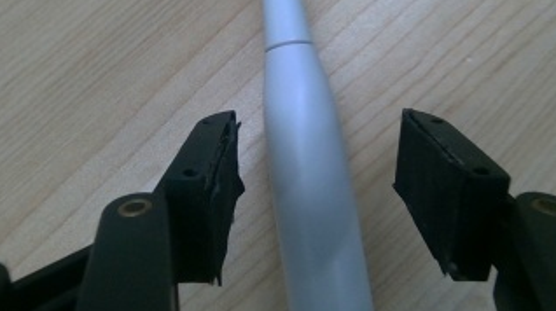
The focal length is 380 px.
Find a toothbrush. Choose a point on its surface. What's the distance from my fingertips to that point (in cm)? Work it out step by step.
Where the fingertips would meet: at (312, 144), depth ~ 11.4 cm
Toothbrush: at (306, 170), depth ~ 10.9 cm
Ahead = object depth - fingertip depth = 10.9 - 11.4 = -0.5 cm
Right of the fingertips ~ -0.2 cm
Down from the fingertips ~ 0.7 cm
Distance = sqrt(ahead**2 + right**2 + down**2) = sqrt((-0.5)**2 + (-0.2)**2 + 0.7**2) = 0.9 cm
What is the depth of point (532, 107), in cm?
12.5
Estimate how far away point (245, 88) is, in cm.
13.6
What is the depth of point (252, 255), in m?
0.131
